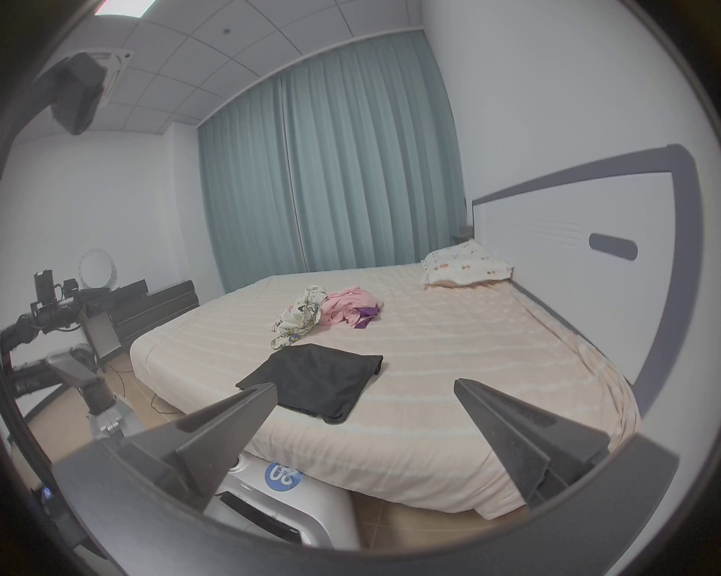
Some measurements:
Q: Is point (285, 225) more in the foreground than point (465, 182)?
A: No.
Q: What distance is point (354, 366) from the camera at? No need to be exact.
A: About 0.4 m.
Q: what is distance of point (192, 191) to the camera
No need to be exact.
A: About 2.1 m.
